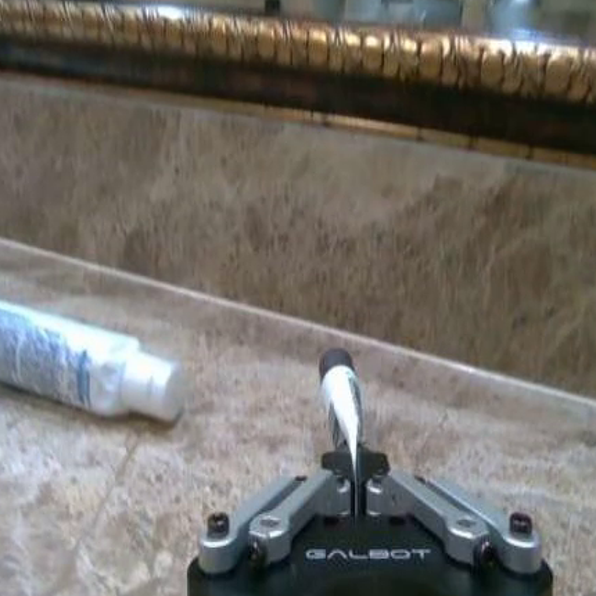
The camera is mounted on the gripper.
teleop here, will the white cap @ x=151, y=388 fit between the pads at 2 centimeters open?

No.

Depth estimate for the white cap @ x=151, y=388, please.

26.2 centimeters.

